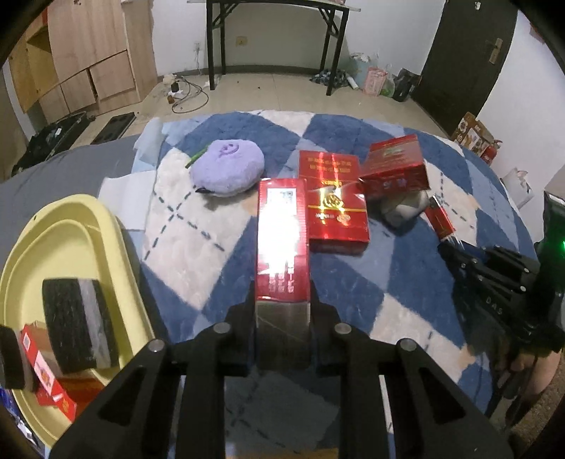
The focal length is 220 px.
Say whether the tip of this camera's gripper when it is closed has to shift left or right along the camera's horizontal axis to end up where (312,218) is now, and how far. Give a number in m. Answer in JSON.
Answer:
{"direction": "right", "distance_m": 0.026}

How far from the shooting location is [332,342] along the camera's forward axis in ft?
0.240

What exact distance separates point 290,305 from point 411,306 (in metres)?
0.130

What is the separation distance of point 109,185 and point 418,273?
1.105ft

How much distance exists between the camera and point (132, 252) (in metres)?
0.160

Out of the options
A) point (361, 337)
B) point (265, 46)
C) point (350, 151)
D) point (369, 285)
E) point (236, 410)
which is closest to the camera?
point (361, 337)

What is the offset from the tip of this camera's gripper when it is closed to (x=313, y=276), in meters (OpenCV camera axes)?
(0.028, -0.002, 0.034)

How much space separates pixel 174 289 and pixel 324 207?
0.435 ft

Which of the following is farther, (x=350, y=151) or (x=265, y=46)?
(x=265, y=46)

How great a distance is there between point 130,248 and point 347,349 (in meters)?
0.184

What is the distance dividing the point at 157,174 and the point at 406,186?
0.236 meters

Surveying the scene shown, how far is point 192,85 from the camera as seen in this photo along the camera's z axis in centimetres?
129.5

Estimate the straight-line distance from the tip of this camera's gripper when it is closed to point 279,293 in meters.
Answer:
0.037

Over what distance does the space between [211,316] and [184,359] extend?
0.084 m

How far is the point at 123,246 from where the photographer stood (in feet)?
0.460

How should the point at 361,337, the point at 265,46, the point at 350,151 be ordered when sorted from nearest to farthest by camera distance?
the point at 361,337
the point at 350,151
the point at 265,46

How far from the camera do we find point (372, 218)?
0.630ft

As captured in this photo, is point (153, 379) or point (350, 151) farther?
point (350, 151)

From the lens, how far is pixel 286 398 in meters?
0.124

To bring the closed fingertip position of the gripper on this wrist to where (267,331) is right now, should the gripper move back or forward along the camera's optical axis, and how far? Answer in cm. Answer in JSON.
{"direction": "back", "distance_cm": 4.2}

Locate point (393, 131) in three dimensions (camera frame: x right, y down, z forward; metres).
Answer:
(0.172, -0.152, 0.265)

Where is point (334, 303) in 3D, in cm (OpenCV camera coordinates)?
(4.4, 5.3, 15.6)

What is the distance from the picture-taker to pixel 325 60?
139.9 cm

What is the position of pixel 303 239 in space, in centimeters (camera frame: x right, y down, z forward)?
(1.2, 0.3, 10.2)

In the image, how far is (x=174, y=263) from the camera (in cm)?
16.2

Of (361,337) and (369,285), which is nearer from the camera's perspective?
(361,337)

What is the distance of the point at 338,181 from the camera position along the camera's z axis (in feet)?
0.572
